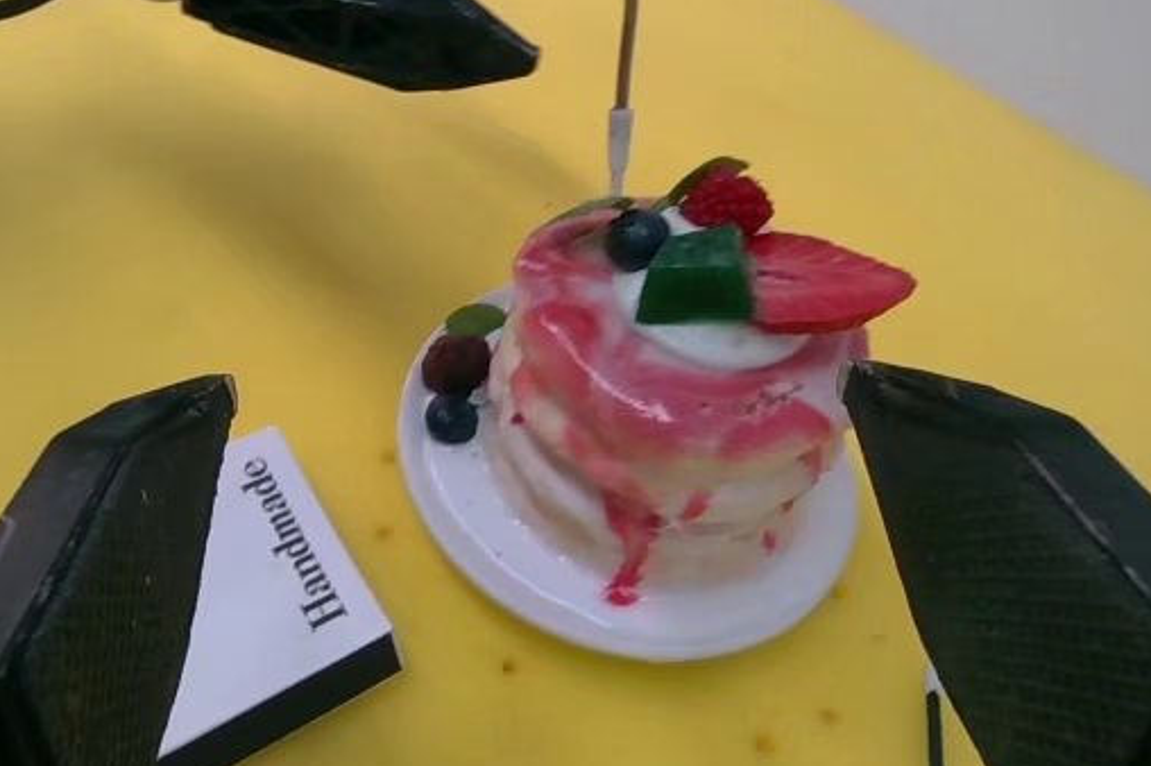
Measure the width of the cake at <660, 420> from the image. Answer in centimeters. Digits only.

8.6

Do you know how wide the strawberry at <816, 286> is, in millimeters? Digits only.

32

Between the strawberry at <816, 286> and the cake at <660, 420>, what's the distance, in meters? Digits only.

0.042

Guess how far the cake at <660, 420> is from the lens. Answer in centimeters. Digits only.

18.1

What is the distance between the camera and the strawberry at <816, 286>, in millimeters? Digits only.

179

